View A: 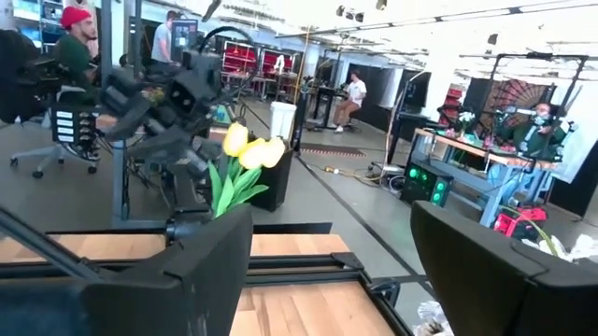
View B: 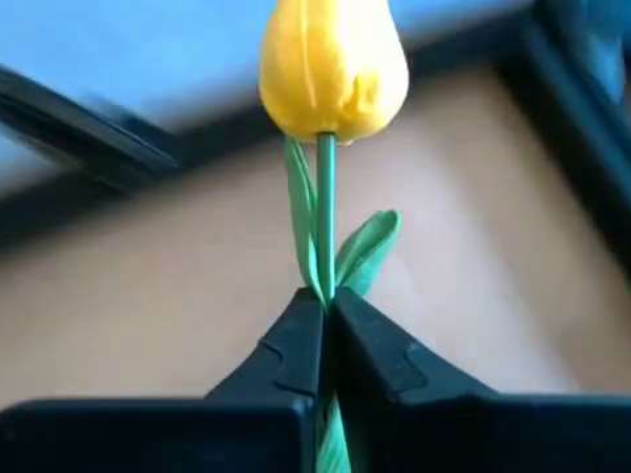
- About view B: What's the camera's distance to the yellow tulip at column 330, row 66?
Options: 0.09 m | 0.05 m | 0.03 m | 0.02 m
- 0.09 m
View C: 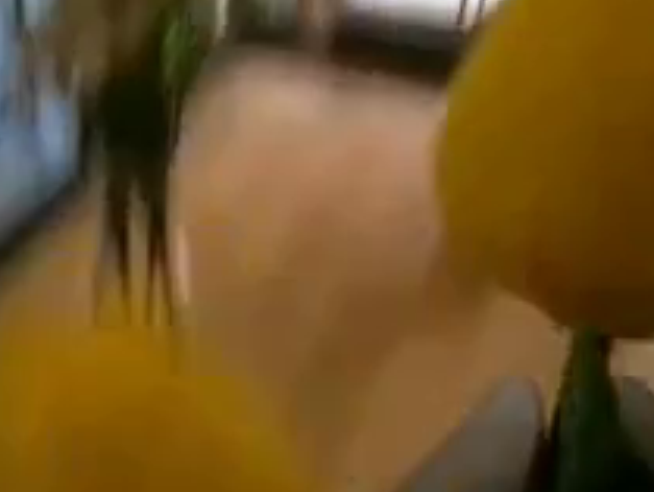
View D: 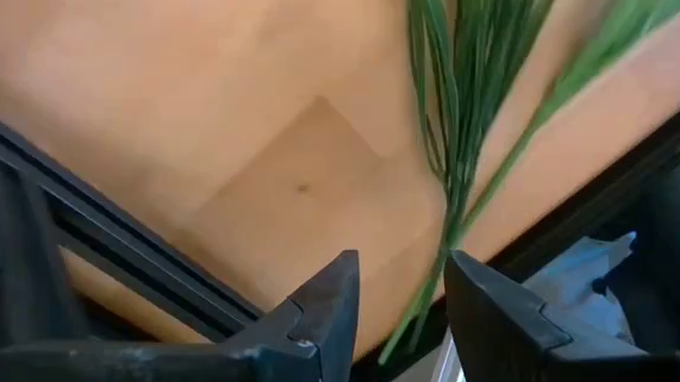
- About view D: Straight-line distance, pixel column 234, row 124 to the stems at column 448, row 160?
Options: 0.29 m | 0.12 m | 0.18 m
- 0.12 m
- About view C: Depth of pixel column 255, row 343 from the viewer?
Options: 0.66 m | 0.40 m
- 0.66 m
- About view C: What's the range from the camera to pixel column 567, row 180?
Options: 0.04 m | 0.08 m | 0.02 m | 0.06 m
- 0.08 m
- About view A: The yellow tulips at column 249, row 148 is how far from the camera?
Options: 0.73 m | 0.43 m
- 0.43 m
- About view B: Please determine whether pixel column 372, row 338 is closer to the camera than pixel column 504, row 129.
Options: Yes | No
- Yes
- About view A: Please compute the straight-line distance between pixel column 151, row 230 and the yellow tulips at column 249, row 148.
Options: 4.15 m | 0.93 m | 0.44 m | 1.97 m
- 0.44 m
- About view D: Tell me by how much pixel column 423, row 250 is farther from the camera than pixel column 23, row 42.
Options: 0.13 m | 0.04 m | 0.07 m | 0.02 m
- 0.07 m
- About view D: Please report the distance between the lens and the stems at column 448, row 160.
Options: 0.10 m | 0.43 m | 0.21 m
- 0.21 m
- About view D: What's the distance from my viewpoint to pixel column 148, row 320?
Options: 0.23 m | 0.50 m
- 0.23 m
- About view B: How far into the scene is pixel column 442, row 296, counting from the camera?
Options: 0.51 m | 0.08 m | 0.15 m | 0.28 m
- 0.15 m
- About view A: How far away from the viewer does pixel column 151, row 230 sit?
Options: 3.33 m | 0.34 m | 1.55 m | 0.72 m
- 0.72 m
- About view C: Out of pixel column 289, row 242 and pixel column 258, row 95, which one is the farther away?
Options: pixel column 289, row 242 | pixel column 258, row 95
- pixel column 258, row 95
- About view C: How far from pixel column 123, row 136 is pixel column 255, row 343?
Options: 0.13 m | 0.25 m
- 0.25 m
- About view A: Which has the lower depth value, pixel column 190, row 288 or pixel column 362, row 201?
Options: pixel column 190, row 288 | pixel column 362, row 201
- pixel column 190, row 288
